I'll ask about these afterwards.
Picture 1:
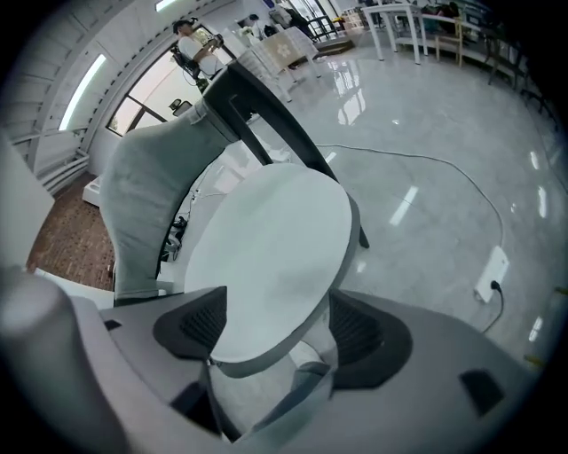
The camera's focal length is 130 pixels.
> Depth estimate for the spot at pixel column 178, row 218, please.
1.522 m
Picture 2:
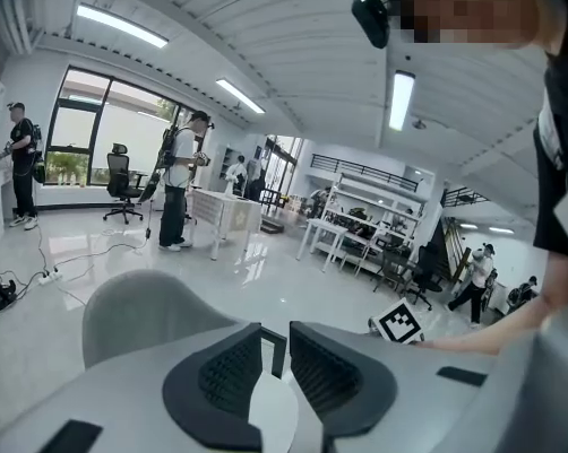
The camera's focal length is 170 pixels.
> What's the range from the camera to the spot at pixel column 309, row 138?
3.955 m
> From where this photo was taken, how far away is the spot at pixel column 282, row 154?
4.798 m
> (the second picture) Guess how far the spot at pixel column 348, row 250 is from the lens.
3.370 m
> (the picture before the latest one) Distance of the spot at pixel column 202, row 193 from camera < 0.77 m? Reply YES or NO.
NO
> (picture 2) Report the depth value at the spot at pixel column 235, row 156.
4.067 m
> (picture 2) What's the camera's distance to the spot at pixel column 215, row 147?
3.873 m
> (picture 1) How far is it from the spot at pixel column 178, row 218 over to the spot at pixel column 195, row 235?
0.513 m
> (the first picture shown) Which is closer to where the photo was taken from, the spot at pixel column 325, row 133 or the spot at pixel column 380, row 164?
The spot at pixel column 380, row 164
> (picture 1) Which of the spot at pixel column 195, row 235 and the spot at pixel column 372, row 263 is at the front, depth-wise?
The spot at pixel column 372, row 263
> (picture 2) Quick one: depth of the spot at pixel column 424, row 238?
2.901 m
